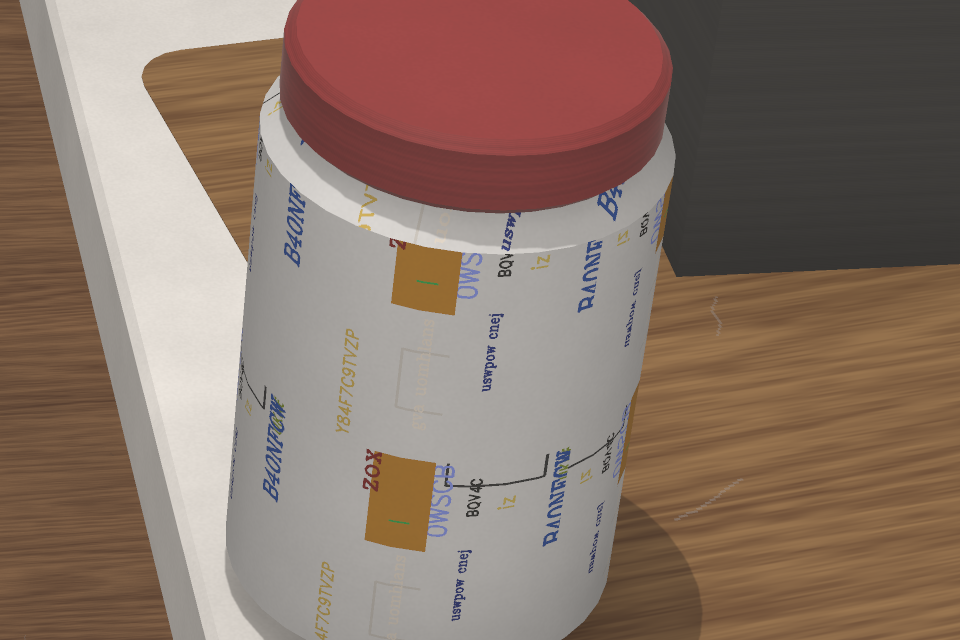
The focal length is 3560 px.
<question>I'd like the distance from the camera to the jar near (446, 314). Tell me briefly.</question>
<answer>About 0.611 meters.</answer>
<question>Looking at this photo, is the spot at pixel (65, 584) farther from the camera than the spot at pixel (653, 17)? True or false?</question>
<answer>true</answer>
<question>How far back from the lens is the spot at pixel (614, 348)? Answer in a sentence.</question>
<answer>The depth is 0.632 meters.</answer>
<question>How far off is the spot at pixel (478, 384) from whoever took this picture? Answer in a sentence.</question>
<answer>It's about 0.620 meters away.</answer>
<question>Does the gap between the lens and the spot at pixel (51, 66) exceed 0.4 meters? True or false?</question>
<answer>true</answer>
